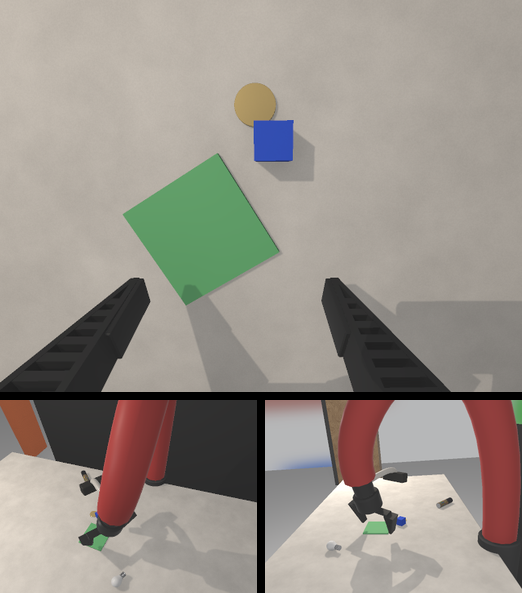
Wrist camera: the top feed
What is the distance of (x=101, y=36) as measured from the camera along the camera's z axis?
0.12 meters

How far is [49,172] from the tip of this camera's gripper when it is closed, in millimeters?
134

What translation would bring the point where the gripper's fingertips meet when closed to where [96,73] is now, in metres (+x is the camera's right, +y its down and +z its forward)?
(-0.081, -0.119, 0.011)

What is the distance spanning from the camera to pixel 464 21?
11.4 cm

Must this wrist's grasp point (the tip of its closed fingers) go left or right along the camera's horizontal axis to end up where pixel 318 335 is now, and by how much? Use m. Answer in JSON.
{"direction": "right", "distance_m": 0.050}

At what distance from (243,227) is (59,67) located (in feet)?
0.46

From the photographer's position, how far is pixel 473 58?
11.6 centimetres

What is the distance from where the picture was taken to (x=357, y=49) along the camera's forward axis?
118 mm

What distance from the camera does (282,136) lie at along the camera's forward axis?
10.6 cm

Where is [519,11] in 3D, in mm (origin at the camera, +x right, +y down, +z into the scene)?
(133, -95, 112)

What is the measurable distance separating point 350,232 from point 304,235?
27 millimetres

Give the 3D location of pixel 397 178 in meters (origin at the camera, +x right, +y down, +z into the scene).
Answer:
(0.079, -0.010, 0.126)

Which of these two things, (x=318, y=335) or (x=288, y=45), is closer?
(x=288, y=45)

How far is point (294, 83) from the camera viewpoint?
4.77 inches

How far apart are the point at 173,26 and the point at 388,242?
174 mm

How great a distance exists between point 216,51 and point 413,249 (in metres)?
0.16

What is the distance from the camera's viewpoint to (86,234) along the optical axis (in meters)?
0.14

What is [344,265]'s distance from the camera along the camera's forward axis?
0.13 m

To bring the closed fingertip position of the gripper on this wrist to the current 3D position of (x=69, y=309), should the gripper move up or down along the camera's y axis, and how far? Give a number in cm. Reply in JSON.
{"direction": "down", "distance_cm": 2.7}

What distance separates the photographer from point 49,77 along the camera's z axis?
4.94 inches

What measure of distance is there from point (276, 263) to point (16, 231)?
0.17m

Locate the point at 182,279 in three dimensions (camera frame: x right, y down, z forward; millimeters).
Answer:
(-48, 51, 135)

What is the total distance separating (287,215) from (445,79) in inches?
4.45
